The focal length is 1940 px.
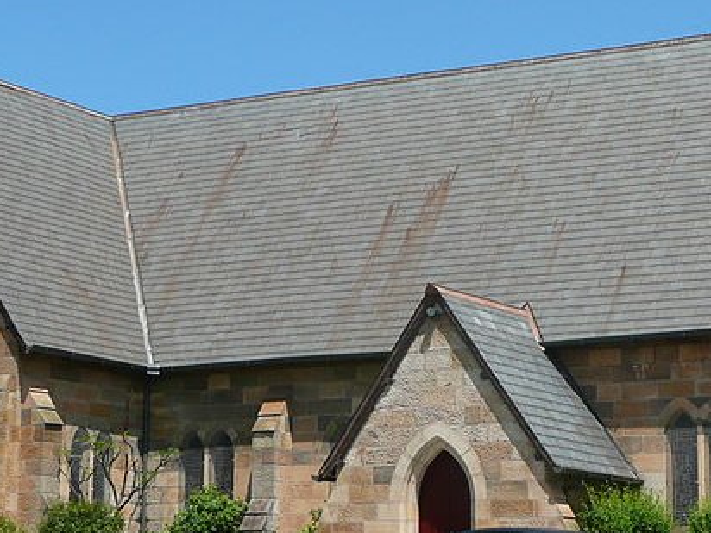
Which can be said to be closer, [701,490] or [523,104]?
[701,490]

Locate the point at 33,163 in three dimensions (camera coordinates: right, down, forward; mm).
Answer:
(-6824, -2197, 41207)

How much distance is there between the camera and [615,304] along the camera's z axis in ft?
116

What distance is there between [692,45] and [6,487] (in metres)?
16.5

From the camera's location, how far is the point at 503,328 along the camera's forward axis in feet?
112

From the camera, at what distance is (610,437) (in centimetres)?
3483

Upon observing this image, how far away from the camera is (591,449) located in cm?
3343

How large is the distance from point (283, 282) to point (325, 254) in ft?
3.35

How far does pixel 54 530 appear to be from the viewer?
3537 cm

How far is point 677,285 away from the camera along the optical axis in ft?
115

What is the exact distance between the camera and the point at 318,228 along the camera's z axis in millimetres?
40443

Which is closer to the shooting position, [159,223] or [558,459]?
[558,459]

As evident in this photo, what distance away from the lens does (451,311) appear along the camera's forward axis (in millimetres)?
32318

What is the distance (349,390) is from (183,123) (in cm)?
1092

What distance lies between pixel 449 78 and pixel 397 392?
1176 cm

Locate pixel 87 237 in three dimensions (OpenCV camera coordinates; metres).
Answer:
(-5.67, -0.62, 41.10)

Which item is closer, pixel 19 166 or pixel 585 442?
pixel 585 442

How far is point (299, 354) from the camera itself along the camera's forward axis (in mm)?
37405

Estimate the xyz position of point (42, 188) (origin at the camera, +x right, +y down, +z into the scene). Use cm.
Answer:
(-656, -163, 4072)

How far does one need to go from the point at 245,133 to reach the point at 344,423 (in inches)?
390

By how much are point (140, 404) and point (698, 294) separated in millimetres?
11671
